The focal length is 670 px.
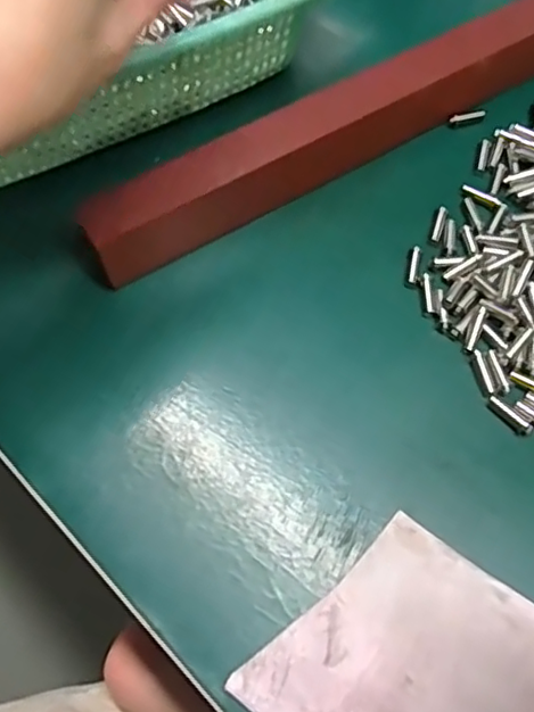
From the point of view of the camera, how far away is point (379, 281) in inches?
12.68

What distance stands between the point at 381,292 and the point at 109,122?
160 millimetres

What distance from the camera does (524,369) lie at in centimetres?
29.6

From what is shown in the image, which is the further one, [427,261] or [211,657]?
[427,261]

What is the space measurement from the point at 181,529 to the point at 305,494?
0.05m

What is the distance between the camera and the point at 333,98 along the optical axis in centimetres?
33.1

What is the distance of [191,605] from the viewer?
0.866 feet

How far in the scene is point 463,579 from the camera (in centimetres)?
26.0

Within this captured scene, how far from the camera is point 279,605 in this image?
0.26m

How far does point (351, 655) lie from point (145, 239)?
194mm

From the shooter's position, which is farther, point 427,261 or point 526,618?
point 427,261

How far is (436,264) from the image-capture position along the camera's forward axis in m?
0.32

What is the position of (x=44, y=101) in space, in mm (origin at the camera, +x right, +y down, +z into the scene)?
(-71, -82, 215)

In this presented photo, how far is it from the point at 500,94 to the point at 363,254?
13.9 cm

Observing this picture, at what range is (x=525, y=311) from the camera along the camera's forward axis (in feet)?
0.99

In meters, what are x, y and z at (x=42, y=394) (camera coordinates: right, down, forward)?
(-0.100, 0.016, 0.310)

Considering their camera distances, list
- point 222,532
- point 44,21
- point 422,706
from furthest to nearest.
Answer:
point 222,532
point 422,706
point 44,21

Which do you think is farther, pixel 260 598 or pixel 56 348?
pixel 56 348

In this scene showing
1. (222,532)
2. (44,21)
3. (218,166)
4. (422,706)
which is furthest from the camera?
(218,166)

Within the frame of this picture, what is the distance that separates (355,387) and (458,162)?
0.467ft

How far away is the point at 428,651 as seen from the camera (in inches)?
9.86

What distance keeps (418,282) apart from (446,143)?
0.09 m

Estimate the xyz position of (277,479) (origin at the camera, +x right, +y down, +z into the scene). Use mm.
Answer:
(5, 51, 282)
